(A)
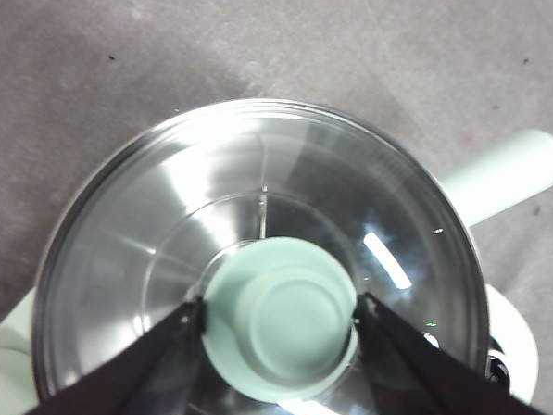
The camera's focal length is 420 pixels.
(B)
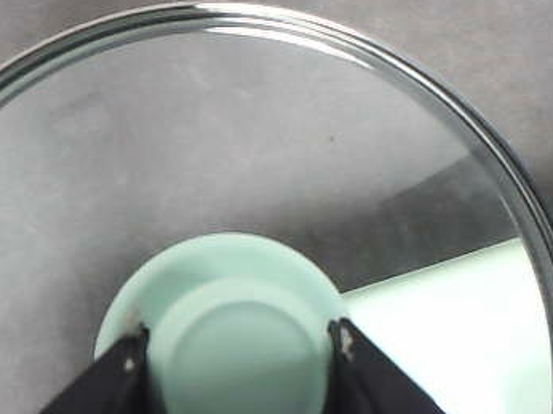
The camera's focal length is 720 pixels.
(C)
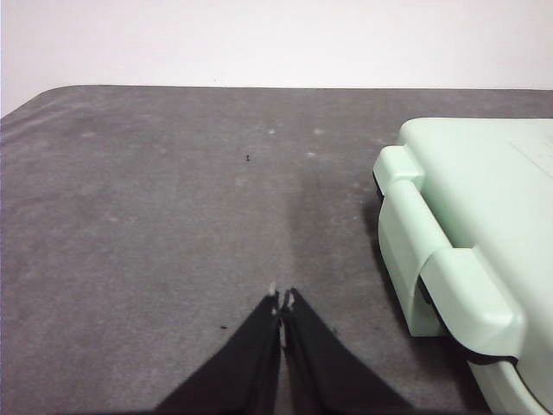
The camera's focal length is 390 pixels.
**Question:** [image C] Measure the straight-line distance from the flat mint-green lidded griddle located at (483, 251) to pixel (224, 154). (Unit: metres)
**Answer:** Around 0.327 m.

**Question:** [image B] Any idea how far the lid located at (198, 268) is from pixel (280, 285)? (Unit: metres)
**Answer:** Around 0.014 m.

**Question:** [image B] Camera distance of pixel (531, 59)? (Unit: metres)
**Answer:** Around 0.436 m.

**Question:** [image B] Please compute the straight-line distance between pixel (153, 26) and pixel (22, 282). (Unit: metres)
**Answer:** Around 0.259 m.

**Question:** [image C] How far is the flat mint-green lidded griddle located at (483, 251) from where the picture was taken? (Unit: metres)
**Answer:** Around 0.197 m.

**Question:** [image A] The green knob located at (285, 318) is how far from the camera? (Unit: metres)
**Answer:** Around 0.106 m.

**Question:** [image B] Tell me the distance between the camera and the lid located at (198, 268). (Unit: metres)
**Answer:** Around 0.118 m.

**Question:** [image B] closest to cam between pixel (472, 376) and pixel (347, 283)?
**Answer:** Pixel (472, 376).

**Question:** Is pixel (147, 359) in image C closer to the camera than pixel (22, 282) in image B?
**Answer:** Yes.

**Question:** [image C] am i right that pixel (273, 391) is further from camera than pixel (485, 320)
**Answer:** No.

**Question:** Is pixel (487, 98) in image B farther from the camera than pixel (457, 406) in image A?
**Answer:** Yes.

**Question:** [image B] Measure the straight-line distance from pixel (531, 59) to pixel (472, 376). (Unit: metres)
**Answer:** Around 0.213 m.

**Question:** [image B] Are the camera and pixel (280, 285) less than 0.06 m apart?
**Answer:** No.

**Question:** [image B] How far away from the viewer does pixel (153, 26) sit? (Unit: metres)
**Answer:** Around 0.160 m.

